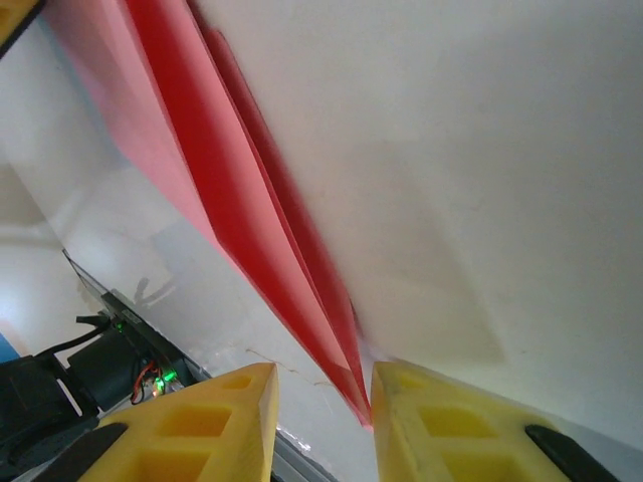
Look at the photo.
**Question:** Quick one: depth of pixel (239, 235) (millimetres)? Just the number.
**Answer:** 95

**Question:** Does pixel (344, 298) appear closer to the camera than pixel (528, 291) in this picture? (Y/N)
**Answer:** N

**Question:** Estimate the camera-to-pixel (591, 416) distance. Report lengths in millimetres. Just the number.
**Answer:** 60

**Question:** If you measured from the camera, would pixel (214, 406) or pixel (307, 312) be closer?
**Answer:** pixel (214, 406)

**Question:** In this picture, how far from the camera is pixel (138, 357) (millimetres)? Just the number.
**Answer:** 368

